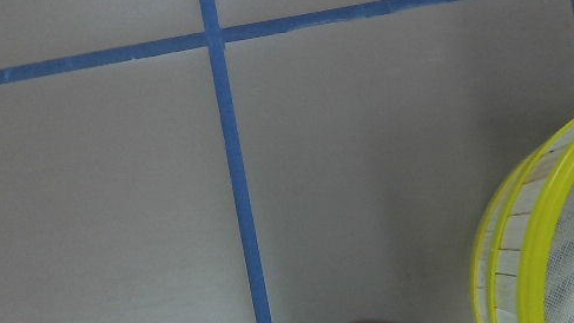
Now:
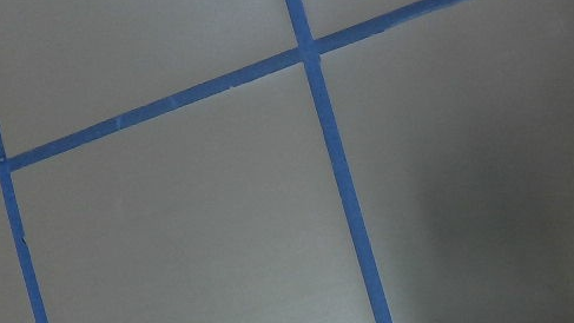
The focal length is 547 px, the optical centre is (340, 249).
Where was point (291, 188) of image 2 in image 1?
[183, 163]
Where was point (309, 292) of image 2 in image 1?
[190, 265]
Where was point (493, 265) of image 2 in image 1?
[362, 255]
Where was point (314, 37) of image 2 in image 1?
[221, 25]
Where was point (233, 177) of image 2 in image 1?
[126, 145]
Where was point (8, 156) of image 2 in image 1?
out of view
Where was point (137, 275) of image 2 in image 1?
[9, 232]
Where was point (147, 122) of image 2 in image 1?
[40, 78]
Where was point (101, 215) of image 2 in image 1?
out of view
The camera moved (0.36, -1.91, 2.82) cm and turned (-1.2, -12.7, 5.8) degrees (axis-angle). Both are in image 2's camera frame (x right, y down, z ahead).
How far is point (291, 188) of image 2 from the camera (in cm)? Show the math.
Match in image 1: (183, 163)
Lens distortion: small
Corrected for the turn = (183, 163) rotated by (1.2, 12.7, -5.8) degrees = (300, 165)
Parallax in y = 165 - 188 = -23 px
Pixels from centre = 165 - 249 = -84 px
Depth = (focal length · move down - pixels from centre · move ahead) / parallax = (547 · (-1.91) - (-84) · 2.82) / (-23) = (-1044.77 - (-236.88)) / (-23) = -807.89 / (-23) = 35.1 cm
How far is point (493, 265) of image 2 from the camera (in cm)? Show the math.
Match in image 1: (362, 255)
Lens distortion: small
Corrected for the turn = (362, 255) rotated by (1.2, 12.7, -5.8) degrees = (486, 235)
Parallax in y = 235 - 265 = -30 px
Pixels from centre = 235 - 249 = -14 px
Depth = (focal length · move down - pixels from centre · move ahead) / parallax = (547 · (-1.91) - (-14) · 2.82) / (-30) = (-1044.77 - (-39.48)) / (-30) = -1005.29 / (-30) = 33.5 cm
